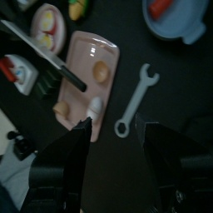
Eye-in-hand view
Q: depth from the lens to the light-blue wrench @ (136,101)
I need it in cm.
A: 33.8 cm, roughly.
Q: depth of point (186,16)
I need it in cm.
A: 28.7 cm, roughly.
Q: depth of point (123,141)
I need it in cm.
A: 35.6 cm, roughly.
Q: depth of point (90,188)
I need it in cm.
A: 39.7 cm, roughly.
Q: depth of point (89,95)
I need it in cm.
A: 38.4 cm, roughly.
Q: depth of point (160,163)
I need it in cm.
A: 11.0 cm, roughly.
